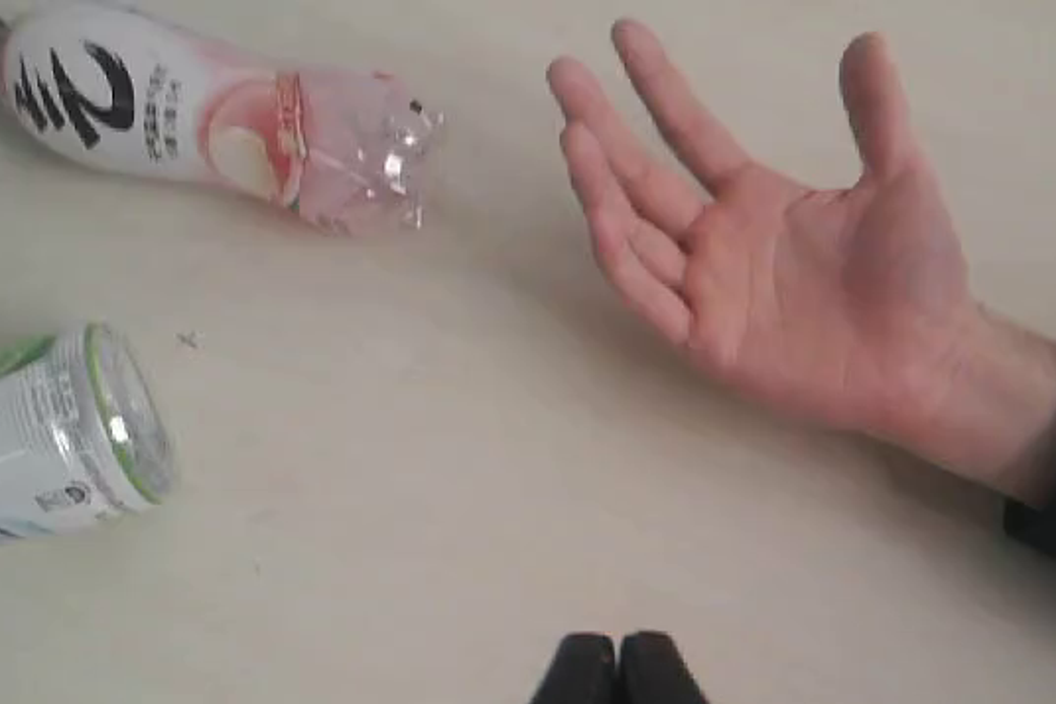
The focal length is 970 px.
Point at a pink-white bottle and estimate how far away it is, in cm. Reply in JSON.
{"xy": [113, 87], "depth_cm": 37.9}
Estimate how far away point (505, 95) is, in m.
0.464
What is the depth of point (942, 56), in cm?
49.2
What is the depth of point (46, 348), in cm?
32.4
